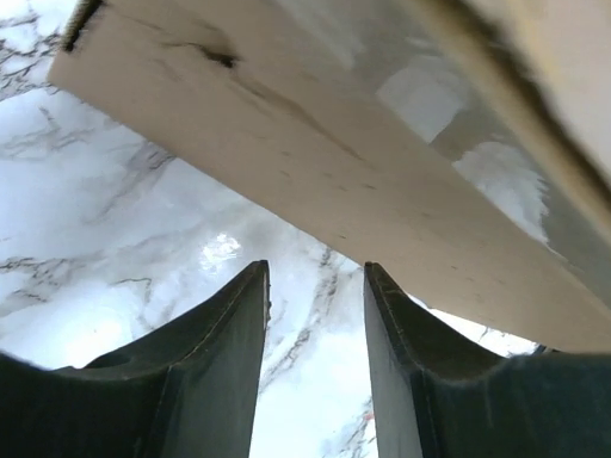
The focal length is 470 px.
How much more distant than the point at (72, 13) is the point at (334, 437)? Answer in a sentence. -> Relative to the point at (72, 13), the point at (334, 437) is further back by 3.7 inches.
